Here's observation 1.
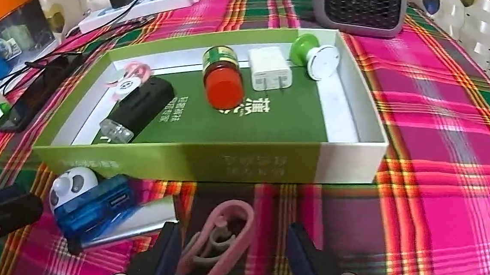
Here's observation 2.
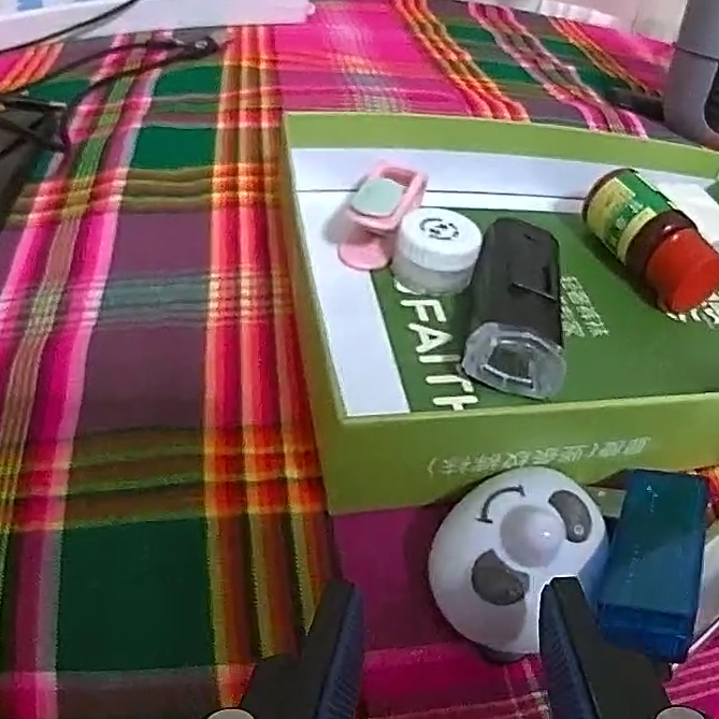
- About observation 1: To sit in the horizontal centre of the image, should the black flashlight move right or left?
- right
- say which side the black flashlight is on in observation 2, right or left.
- right
